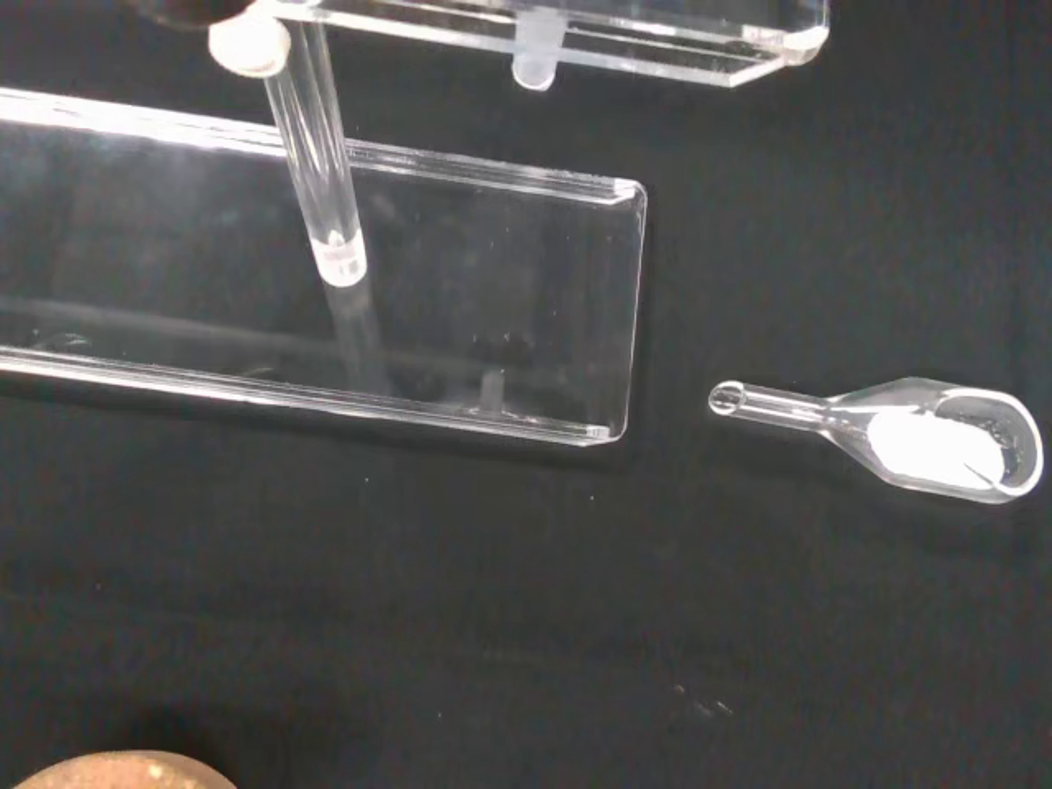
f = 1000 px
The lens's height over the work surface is 31.4 centimeters.
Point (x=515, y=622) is 0.0 centimeters above the work surface.
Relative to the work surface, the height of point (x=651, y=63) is 17.9 centimeters.
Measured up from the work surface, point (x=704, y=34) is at 18.5 centimeters.
